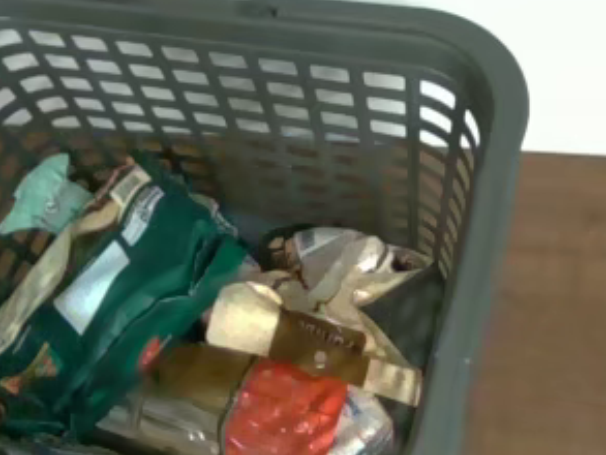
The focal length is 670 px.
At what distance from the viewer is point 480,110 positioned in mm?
374

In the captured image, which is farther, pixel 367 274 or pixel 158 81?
pixel 367 274

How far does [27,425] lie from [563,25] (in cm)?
47.7

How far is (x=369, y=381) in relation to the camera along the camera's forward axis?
46.1 centimetres

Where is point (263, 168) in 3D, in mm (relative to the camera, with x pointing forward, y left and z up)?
(560, 31, 48)

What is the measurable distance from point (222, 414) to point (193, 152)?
22.1 cm

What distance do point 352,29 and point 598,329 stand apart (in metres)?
0.342

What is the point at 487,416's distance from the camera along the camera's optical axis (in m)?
0.542

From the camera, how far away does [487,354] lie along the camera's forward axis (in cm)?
56.7

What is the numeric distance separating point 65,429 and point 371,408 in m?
0.207

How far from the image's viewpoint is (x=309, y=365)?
457 mm

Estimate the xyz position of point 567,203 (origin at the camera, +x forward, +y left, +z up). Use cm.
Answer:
(62.1, -25.2, 2.3)

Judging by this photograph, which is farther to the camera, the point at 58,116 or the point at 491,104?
the point at 58,116

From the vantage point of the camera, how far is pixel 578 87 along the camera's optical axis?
565 millimetres

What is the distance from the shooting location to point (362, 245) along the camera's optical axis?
0.554 meters

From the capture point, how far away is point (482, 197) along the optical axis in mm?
326

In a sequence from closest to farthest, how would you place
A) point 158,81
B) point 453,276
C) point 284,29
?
point 453,276 → point 284,29 → point 158,81

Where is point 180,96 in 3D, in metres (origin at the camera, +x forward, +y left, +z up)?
(0.511, 0.090, 0.098)

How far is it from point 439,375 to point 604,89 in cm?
38.7

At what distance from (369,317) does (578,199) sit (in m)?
0.239

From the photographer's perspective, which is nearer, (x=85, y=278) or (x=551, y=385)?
(x=85, y=278)

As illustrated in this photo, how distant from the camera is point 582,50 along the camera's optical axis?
0.526 meters

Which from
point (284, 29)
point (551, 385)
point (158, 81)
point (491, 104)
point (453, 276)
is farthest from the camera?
point (551, 385)
